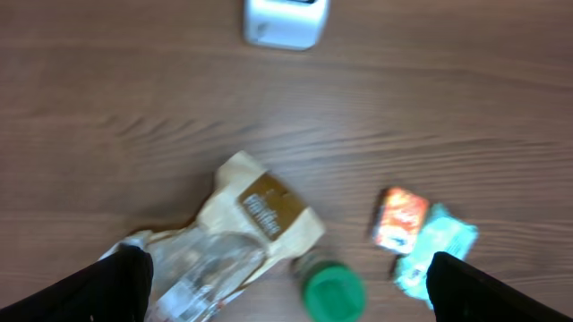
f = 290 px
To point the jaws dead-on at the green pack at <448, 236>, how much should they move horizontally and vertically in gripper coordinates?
It's 0.210 metres right and 0.181 metres down.
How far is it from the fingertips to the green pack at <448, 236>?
Looks like 0.357 metres.
